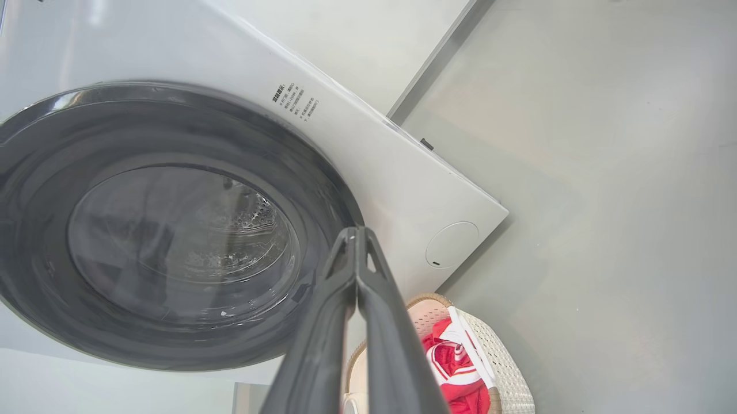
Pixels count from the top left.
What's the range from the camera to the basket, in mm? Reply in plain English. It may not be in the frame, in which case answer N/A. 402 mm or so.
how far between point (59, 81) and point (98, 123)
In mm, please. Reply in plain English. Around 57 mm.
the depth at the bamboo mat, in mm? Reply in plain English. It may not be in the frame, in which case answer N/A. N/A
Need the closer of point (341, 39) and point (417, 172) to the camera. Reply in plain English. Should be point (417, 172).
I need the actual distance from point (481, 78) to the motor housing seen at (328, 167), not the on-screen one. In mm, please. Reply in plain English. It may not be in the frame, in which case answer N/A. N/A
